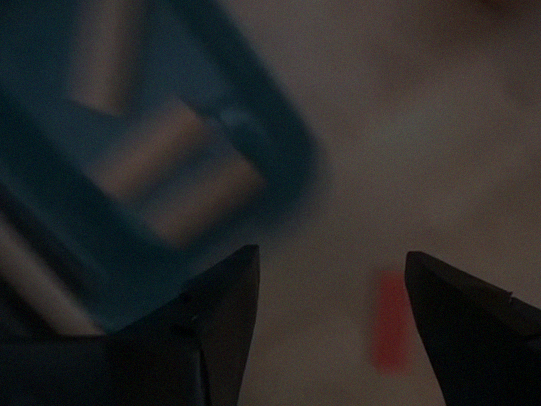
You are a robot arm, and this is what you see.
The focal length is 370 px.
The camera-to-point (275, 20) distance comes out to 0.237 m.
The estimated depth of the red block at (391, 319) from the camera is 0.275 m.
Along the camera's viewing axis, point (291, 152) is 0.252 m out.
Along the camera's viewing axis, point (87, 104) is 0.245 m out.
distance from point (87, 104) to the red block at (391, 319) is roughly 0.262 m
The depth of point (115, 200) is 0.257 m.
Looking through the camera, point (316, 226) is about 0.261 m away.
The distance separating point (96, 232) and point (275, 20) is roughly 0.185 m.
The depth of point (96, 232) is 0.259 m.
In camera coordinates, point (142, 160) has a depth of 0.251 m.
